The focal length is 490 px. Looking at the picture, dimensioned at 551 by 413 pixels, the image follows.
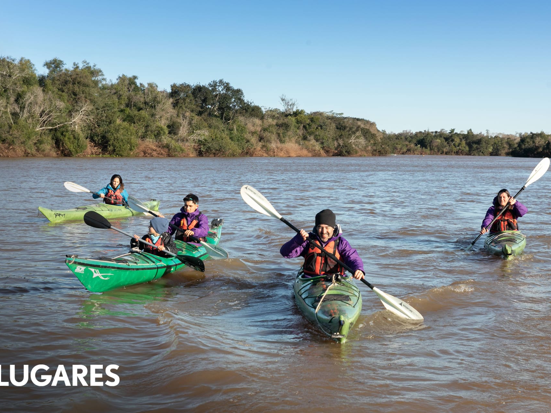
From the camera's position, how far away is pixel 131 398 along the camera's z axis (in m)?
3.48

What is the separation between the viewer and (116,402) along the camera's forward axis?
3.43 meters

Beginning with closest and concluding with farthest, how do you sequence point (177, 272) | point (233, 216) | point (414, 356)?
1. point (414, 356)
2. point (177, 272)
3. point (233, 216)

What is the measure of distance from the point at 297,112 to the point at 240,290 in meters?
65.1

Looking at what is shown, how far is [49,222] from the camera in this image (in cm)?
1059

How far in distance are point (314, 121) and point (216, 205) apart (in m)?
54.4

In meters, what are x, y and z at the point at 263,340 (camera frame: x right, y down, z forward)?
(-0.11, 1.26, 4.63)

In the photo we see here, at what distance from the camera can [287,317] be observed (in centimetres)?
530

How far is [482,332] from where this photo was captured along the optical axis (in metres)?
4.97

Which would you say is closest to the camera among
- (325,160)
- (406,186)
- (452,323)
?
(452,323)

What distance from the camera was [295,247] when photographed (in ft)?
17.5

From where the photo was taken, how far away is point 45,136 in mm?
35455

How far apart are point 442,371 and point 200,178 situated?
20.7m

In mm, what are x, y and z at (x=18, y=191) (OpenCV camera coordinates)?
(-8143, -466, 15625)

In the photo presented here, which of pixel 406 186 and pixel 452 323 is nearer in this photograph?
pixel 452 323

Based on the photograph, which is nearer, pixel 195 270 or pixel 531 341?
pixel 531 341

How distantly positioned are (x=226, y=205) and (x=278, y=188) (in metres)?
5.58

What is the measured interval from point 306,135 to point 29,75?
120 ft

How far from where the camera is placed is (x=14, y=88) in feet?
112

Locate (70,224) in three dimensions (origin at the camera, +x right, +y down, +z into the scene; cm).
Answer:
(-440, 39, 1055)

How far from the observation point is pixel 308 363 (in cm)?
413

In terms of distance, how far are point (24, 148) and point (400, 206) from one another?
2853 cm
